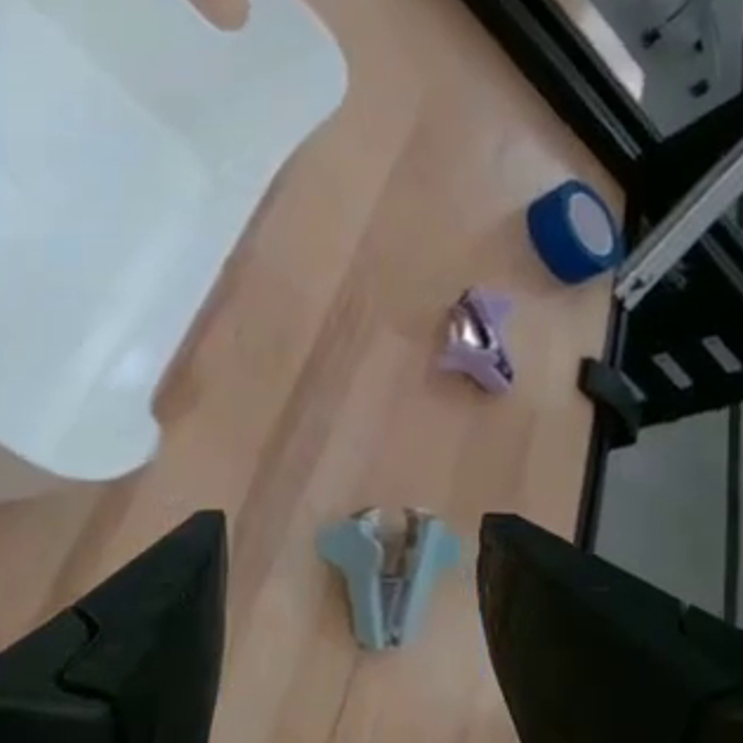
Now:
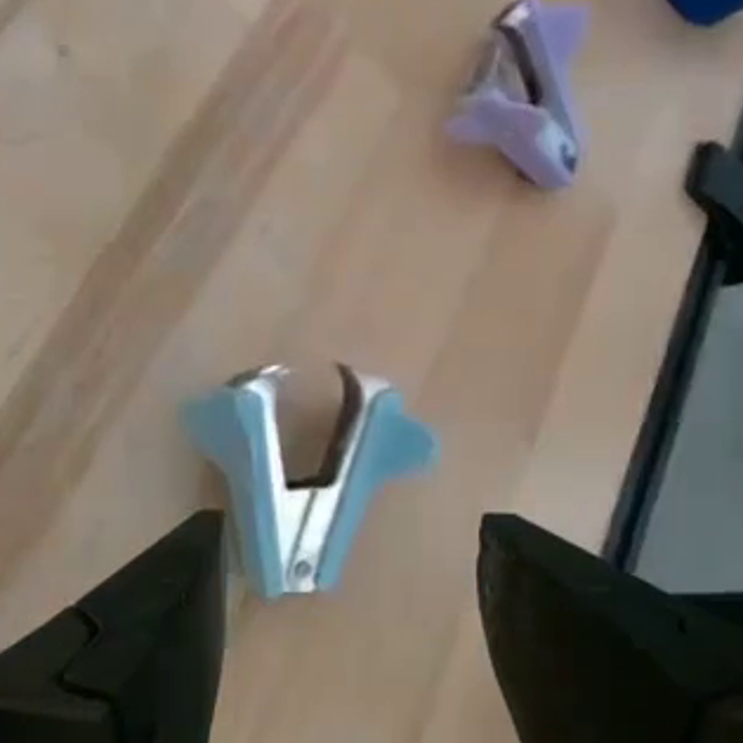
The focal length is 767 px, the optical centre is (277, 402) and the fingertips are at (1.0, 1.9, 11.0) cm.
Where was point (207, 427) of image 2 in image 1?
[334, 544]
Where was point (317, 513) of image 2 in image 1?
[399, 596]
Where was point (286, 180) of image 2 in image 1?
[353, 400]
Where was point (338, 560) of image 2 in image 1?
[414, 628]
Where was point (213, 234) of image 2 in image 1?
[319, 433]
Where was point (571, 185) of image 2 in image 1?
[510, 390]
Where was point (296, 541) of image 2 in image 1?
[388, 615]
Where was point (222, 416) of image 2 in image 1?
[348, 536]
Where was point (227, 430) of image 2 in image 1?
[351, 545]
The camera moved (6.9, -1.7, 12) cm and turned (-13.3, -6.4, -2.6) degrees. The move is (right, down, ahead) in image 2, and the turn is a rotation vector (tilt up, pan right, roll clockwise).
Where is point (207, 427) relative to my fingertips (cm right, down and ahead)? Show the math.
In image 1: (334, 544)
Lens distortion: small
Corrected for the turn = (334, 544) rotated by (13.3, 6.4, 2.6) degrees = (417, 369)
Parallax in x = 417 - 207 = 210 px
Pixels from centre = 417 - 277 = 140 px
Depth = (focal length * move right - pixels from centre * move ahead) / parallax = (767 * 6.9 - 140 * 12) / 210 = (5292.3 - 1680) / 210 = 3612.3 / 210 = 17.2 cm
Right of the camera = (x - centre x) * depth / focal length = (207 - 277) * 17.2 / 767 = -1.6 cm
Down from the camera = (y - centre y) * depth / focal length = (427 - 402) * 17.2 / 767 = 0.6 cm
Offset = (right, down, depth) - fingertips = (-1.6, 0.6, 17.2) - (1.0, 1.9, 11.0) = (-2.6, -1.3, 6.2) cm
Between the fingers? no
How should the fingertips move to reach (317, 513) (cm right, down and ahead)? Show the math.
In image 1: (399, 596)
Lens distortion: small
Corrected for the turn = (399, 596) rotated by (13.3, 6.4, 2.6) degrees = (479, 423)
Parallax in x = 479 - 317 = 162 px
Pixels from centre = 479 - 277 = 202 px
Depth = (focal length * move right - pixels from centre * move ahead) / parallax = (767 * 6.9 - 202 * 12) / 162 = (5292.3 - 2424) / 162 = 2868.3 / 162 = 17.7 cm
Right of the camera = (x - centre x) * depth / focal length = (317 - 277) * 17.7 / 767 = 0.9 cm
Down from the camera = (y - centre y) * depth / focal length = (513 - 402) * 17.7 / 767 = 2.6 cm
Offset = (right, down, depth) - fingertips = (0.9, 2.6, 17.7) - (1.0, 1.9, 11.0) = (-0.1, 0.7, 6.7) cm
Between the fingers? no
